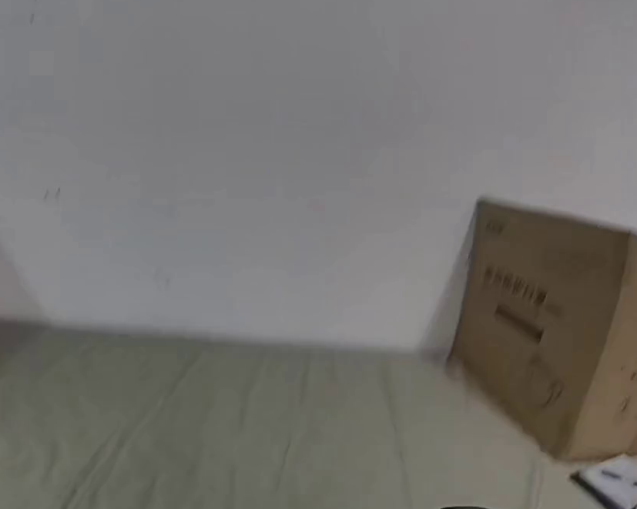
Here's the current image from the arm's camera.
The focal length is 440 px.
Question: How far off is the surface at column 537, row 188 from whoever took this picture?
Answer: 135.7 centimeters

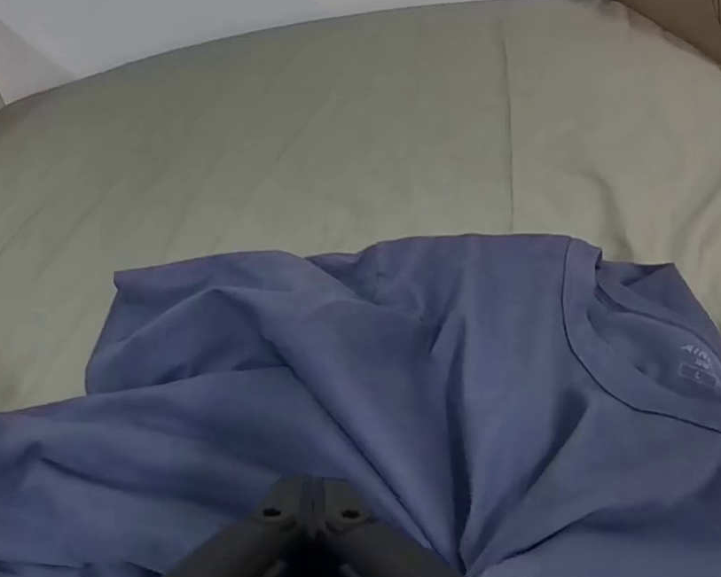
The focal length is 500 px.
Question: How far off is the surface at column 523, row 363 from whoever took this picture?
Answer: 22.5 centimeters

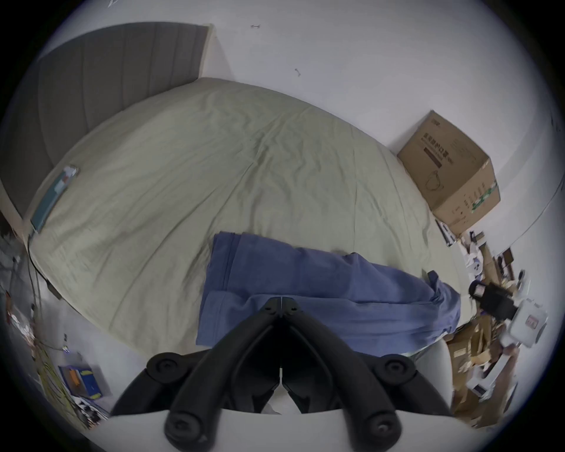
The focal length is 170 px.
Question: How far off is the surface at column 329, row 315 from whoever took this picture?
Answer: 19.7 centimeters

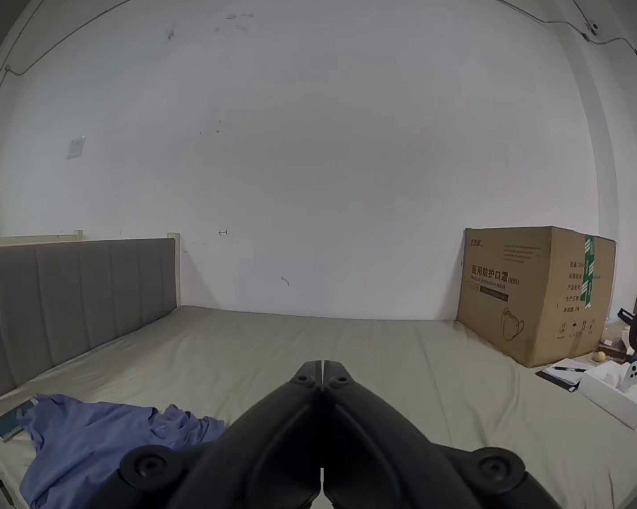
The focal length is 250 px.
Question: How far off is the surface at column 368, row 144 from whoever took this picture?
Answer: 117.1 centimeters

